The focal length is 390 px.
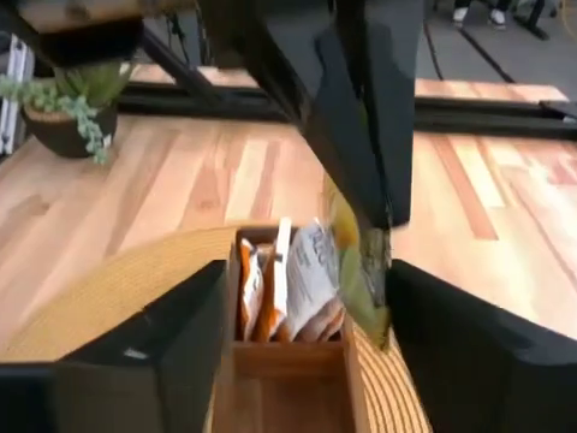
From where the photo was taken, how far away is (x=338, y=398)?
9.55 inches

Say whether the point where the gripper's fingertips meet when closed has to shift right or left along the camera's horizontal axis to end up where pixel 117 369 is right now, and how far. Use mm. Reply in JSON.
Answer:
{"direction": "left", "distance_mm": 30}

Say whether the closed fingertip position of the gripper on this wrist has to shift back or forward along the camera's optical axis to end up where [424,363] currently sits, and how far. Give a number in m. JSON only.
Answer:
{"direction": "back", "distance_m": 0.025}

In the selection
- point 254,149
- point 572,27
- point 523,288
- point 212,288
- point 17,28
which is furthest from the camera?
point 572,27

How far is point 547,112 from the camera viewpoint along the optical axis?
552 mm

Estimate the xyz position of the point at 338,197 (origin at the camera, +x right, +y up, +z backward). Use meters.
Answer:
(0.015, 0.006, -0.121)

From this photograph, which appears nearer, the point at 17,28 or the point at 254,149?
the point at 17,28

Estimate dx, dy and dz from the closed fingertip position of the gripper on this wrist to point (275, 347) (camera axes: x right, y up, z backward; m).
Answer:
(-0.015, -0.058, -0.117)

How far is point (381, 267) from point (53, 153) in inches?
18.81

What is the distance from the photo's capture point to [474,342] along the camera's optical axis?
0.068 m

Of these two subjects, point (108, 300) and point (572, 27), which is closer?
point (108, 300)

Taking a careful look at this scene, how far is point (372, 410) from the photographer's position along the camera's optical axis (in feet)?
0.812

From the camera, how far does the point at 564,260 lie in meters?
0.357

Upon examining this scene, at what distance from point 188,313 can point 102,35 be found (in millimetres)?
112

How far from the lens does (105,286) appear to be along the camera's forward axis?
31.1cm

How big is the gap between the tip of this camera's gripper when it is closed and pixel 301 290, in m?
0.126

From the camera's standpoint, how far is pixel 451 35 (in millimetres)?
3505

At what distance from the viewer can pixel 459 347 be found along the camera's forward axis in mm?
72

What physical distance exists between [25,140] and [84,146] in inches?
4.48

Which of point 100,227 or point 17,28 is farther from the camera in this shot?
point 100,227

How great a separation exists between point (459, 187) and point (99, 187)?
15.50 inches

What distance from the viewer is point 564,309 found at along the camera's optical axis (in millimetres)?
314

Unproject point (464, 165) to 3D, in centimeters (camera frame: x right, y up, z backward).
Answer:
(21.0, 6.1, -47.2)

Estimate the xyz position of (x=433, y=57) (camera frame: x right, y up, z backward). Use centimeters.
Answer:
(112.3, 123.7, -304.5)

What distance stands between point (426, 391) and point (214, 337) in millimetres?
48

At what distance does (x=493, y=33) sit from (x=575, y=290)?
13.806 ft

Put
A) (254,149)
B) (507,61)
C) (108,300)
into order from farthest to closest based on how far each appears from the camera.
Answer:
(507,61) > (254,149) > (108,300)
